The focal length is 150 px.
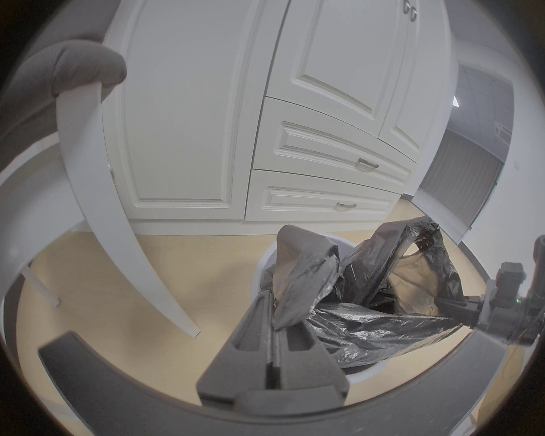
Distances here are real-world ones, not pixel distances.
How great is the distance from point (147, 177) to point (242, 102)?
1.007ft

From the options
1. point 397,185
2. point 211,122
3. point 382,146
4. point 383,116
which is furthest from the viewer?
point 397,185

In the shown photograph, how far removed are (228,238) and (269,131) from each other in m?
0.370

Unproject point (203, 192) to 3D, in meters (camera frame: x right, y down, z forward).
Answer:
(-0.189, -0.074, 0.386)

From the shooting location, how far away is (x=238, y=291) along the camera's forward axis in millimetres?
376

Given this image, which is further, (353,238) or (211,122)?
(353,238)

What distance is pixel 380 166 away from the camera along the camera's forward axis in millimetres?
474

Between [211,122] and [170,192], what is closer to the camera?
[211,122]

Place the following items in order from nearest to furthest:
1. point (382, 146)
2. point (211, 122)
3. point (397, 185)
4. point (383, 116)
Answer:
1. point (211, 122)
2. point (383, 116)
3. point (382, 146)
4. point (397, 185)

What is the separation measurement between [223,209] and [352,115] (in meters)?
0.475

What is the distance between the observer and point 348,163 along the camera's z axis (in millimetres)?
438

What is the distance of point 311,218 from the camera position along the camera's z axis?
0.563 metres

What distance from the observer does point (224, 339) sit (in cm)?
27.1

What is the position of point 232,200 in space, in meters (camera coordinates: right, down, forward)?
(-0.116, -0.054, 0.428)

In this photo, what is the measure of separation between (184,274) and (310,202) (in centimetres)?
46.4

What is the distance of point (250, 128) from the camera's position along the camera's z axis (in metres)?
0.313

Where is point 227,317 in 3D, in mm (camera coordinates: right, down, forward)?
(-110, 244, 315)

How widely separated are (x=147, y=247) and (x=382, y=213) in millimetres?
1066

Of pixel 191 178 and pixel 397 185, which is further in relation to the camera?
pixel 397 185

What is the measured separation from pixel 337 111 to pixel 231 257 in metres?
0.531

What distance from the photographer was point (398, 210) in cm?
116.3

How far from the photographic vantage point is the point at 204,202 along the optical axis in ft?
1.347

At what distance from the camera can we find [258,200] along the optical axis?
45.1 centimetres
